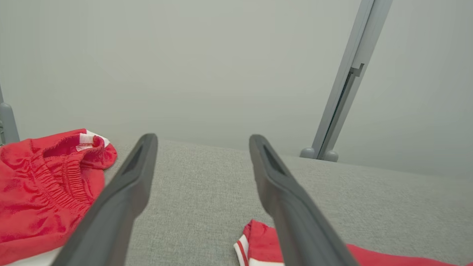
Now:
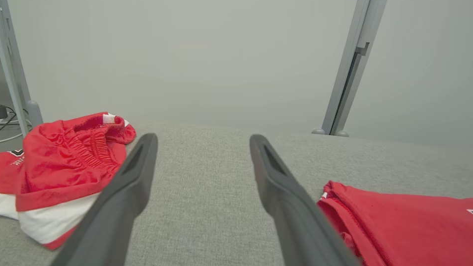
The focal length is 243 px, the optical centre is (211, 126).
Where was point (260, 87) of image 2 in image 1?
[251, 103]
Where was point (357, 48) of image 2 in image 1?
[352, 68]
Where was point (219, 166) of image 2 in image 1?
[210, 201]
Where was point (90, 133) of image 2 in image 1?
[61, 161]
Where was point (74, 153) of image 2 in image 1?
[40, 187]
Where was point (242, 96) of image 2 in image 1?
[232, 110]
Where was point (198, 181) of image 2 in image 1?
[187, 222]
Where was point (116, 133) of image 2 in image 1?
[94, 157]
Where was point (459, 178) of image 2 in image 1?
[460, 219]
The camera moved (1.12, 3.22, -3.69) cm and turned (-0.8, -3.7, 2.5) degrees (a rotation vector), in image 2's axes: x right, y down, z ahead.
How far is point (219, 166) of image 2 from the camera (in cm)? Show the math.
Same point in image 1: (210, 201)
Lens distortion: small
Corrected for the turn = (210, 201) rotated by (0.8, 3.7, -2.5) degrees = (229, 197)
Shift in y = 197 − 166 = 31 px
Pixels from centre = 197 − 126 = 71 px
Depth = (focal length × move down − pixels from centre × move ahead) ÷ shift = (243 × 3.22 − 71 × (-3.69)) ÷ 31 = (782.46 − (-261.99)) ÷ 31 = 1044.45 ÷ 31 = 33.7 cm
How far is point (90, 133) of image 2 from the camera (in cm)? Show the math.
Same point in image 1: (61, 161)
Lens distortion: small
Corrected for the turn = (61, 161) rotated by (0.8, 3.7, -2.5) degrees = (84, 162)
Shift in y = 162 − 133 = 29 px
Pixels from centre = 162 − 126 = 36 px
Depth = (focal length × move down − pixels from centre × move ahead) ÷ shift = (243 × 3.22 − 36 × (-3.69)) ÷ 29 = (782.46 − (-132.84)) ÷ 29 = 915.3 ÷ 29 = 31.6 cm
